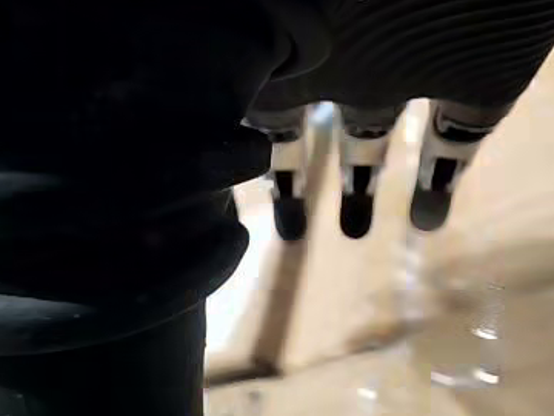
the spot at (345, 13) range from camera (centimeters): 7
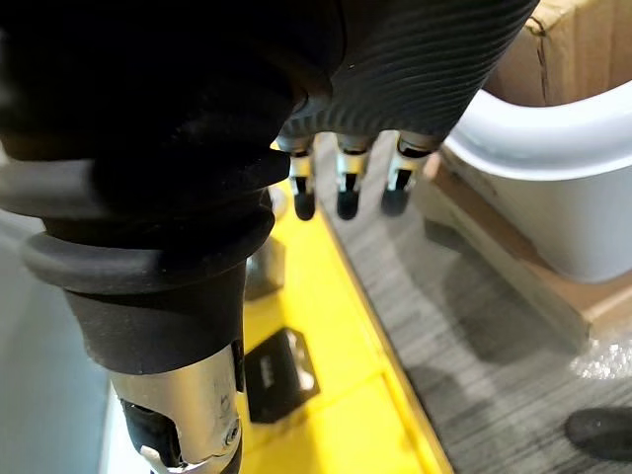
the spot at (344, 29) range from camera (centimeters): 6
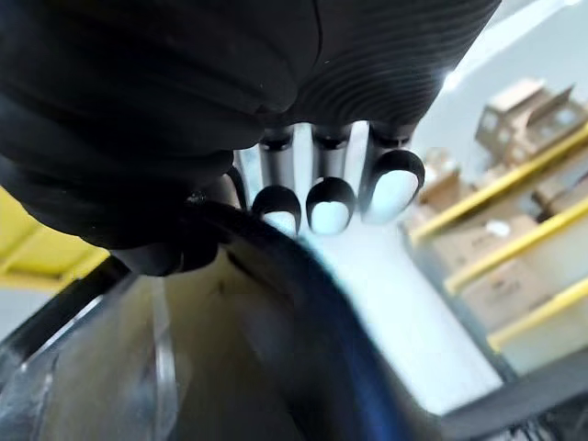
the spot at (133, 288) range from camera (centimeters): 12
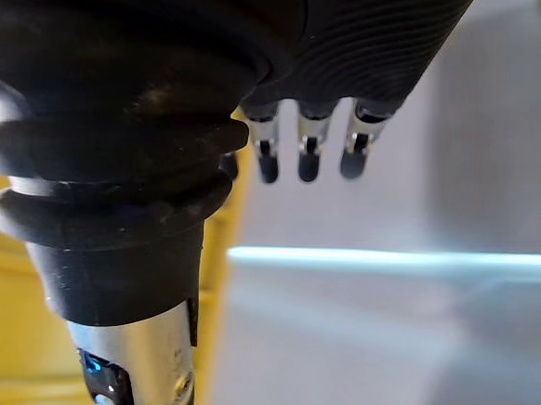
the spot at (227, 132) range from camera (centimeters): 6
